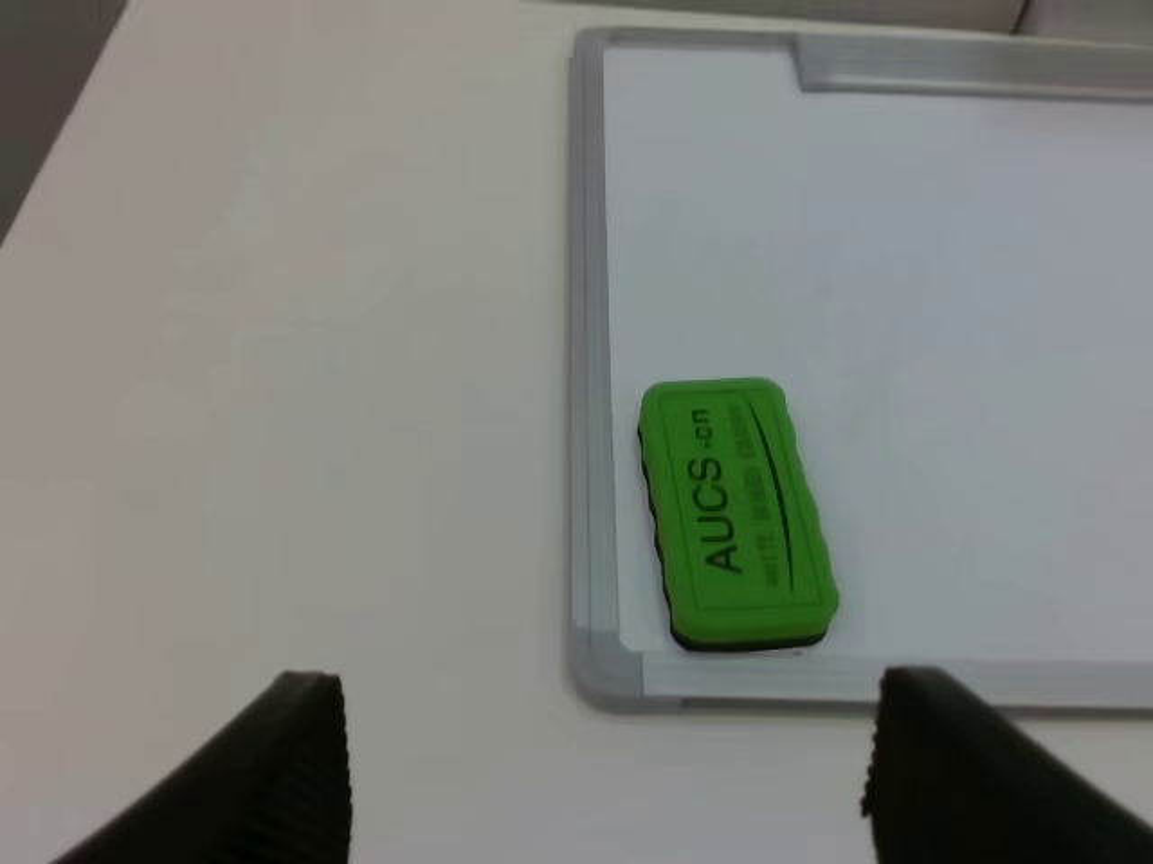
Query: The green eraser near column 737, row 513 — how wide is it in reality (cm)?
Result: About 5.7 cm.
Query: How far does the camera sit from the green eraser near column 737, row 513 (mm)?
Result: The depth is 382 mm.
